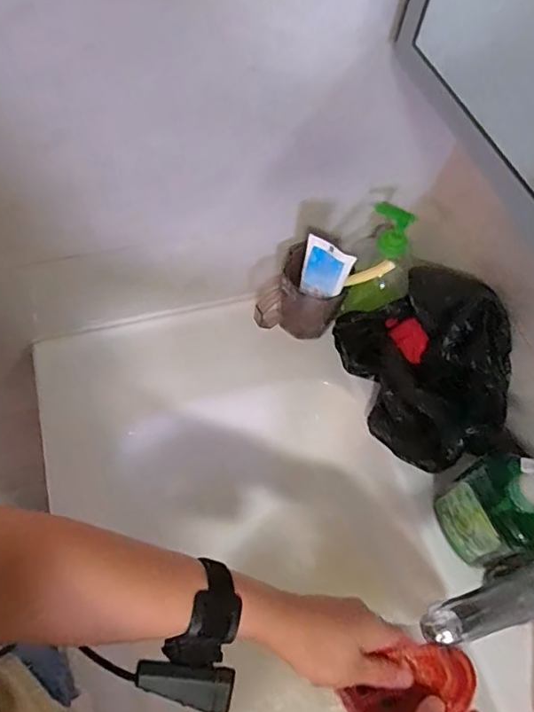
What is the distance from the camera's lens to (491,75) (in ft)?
1.550

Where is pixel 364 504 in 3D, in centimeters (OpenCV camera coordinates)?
(11.7, 17.8, 63.9)

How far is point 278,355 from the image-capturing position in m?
0.636

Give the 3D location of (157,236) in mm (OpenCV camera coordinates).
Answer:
(-111, -122, 524)

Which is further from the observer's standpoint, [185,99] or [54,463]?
[54,463]

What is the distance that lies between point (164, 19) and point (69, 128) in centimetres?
11.8

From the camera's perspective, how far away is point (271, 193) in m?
0.528

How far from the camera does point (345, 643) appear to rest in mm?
396

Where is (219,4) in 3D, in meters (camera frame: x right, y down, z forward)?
(-0.033, -0.246, 0.359)

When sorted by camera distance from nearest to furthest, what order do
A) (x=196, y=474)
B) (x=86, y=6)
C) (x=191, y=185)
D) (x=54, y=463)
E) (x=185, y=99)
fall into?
(x=86, y=6) → (x=185, y=99) → (x=191, y=185) → (x=54, y=463) → (x=196, y=474)

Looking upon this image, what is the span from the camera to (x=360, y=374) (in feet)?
2.079

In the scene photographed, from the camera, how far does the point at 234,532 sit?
0.640 meters

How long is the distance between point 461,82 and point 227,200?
23.7cm

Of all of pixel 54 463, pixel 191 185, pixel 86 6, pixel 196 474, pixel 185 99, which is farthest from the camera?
pixel 196 474

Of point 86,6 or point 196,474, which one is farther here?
point 196,474

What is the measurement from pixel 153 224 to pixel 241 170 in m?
0.102

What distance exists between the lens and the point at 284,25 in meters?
0.391

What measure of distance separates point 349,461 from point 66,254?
1.295ft

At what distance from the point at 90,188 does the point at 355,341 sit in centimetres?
33.8

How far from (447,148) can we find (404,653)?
1.530ft

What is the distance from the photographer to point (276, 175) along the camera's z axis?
51.2 centimetres

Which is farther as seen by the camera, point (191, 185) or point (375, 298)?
point (375, 298)

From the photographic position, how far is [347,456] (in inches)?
24.94
